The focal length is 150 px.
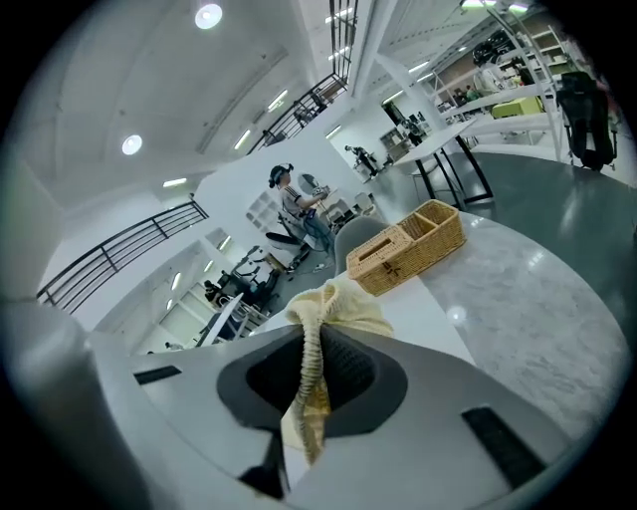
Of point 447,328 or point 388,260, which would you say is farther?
point 388,260

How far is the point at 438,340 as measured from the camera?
216mm

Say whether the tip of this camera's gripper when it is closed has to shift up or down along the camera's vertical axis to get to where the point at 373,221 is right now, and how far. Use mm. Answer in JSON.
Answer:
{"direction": "up", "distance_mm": 208}

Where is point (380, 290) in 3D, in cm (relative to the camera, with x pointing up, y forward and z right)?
(-10.6, 38.5, 16.9)

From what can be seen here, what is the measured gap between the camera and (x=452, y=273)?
11.47 inches

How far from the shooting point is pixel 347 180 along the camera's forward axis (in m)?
3.27

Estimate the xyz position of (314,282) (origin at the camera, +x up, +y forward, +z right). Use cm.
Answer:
(-50.0, 238.3, -7.3)

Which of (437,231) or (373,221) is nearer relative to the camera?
(437,231)

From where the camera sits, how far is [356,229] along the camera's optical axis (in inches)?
30.80

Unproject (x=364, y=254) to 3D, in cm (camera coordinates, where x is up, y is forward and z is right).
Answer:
(-0.9, 43.9, 13.9)

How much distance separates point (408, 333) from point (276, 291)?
3.05 meters

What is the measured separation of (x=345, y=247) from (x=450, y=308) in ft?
1.94

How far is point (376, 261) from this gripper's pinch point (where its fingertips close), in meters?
0.31

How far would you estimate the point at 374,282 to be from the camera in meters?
0.37

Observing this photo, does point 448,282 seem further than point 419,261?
No

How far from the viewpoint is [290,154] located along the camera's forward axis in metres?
3.12

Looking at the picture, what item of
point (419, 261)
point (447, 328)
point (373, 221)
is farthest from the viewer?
point (373, 221)

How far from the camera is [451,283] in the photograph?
278 mm

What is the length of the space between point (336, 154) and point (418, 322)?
379.9 cm

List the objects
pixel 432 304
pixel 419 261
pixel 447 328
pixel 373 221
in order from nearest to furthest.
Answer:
pixel 447 328, pixel 432 304, pixel 419 261, pixel 373 221

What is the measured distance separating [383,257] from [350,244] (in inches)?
17.08

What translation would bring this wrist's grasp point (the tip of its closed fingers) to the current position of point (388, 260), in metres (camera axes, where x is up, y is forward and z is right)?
(0.031, 0.241, 0.179)

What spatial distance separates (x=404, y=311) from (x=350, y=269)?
17.8 cm

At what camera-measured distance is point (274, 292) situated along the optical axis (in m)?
3.10

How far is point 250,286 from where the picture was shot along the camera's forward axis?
294.3cm

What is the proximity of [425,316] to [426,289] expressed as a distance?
0.07m
